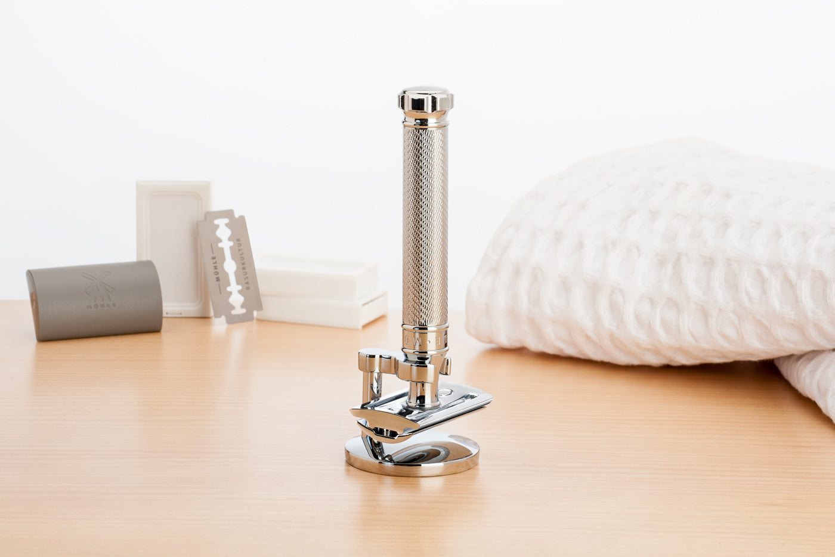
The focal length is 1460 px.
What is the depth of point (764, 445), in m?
0.502
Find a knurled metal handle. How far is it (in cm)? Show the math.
Location: (424, 206)
Edge pixels: (424, 87), (424, 348)
Apparent size = 348 - 87 = 261 px
Actual size: about 8.3 cm
Depth = focal length * actual size / apparent size = 1460 * 8.3 / 261 = 46.4 cm
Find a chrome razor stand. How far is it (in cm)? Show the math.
Location: (421, 324)
Edge pixels: (411, 475), (432, 90)
Apparent size = sqrt((432 - 411)^2 + (475 - 90)^2) = 386 px
Actual size: about 12.3 cm
Depth = focal length * actual size / apparent size = 1460 * 12.3 / 386 = 46.5 cm
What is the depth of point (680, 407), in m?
0.542
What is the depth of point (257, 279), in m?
0.671
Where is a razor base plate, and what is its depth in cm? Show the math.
Location: (415, 454)
Edge pixels: (345, 456), (477, 454)
Apparent size = sqrt((477 - 345)^2 + (456 - 454)^2) = 132 px
Actual size: about 4.3 cm
Depth = focal length * actual size / apparent size = 1460 * 4.3 / 132 = 47.6 cm
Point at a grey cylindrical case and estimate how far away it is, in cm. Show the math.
Location: (94, 300)
Edge pixels: (33, 302), (161, 297)
Apparent size = sqrt((161 - 33)^2 + (302 - 297)^2) = 128 px
Actual size: about 5.5 cm
Depth = focal length * actual size / apparent size = 1460 * 5.5 / 128 = 62.7 cm
